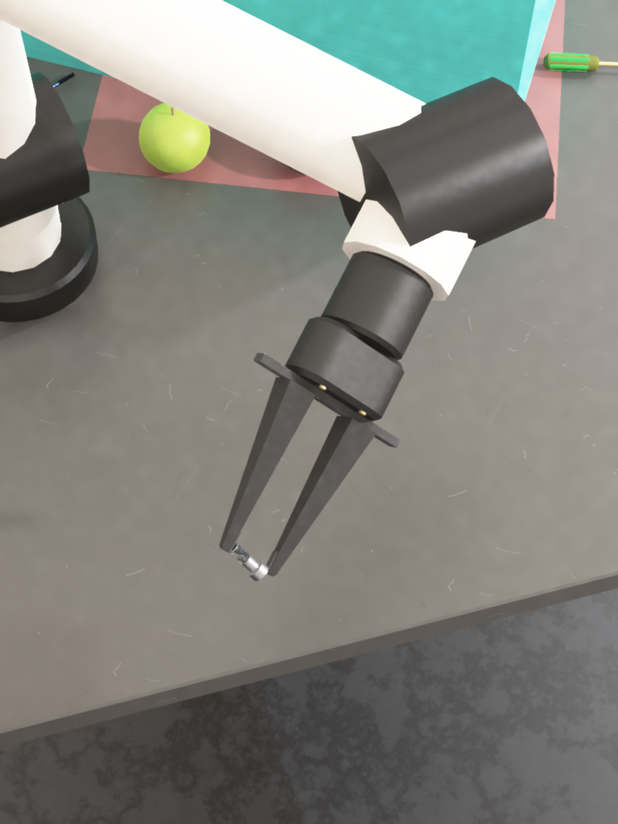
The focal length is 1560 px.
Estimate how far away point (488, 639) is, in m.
1.86
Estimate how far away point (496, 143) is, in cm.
97.7
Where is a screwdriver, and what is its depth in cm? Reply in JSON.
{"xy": [574, 62], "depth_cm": 141.2}
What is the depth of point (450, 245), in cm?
98.2
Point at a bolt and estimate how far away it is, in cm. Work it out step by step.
Location: (249, 563)
Edges: (233, 549), (264, 576)
Apparent size = sqrt((264 - 233)^2 + (576 - 549)^2) = 41 px
Physical size: about 2.7 cm
Depth = focal length * physical size / apparent size = 1560 * 2.7 / 41 = 102.7 cm
